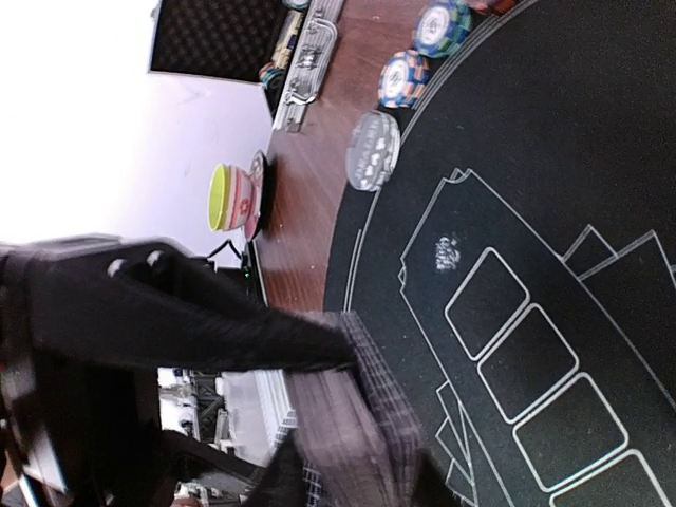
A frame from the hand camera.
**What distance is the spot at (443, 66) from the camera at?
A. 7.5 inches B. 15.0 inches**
A

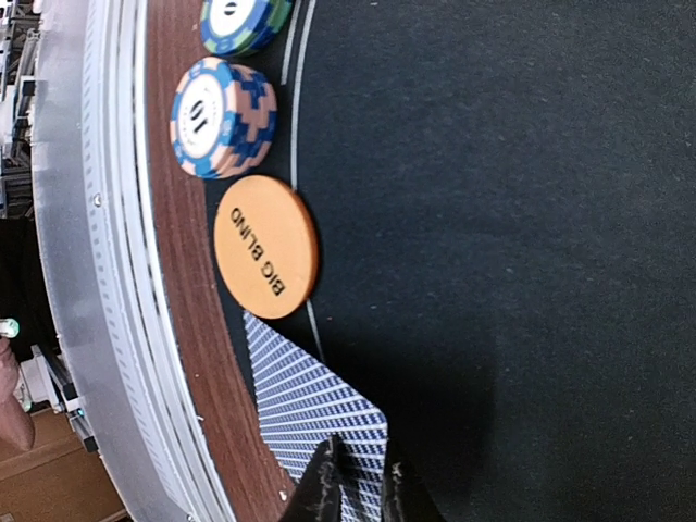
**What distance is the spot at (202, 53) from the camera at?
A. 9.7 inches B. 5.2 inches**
B

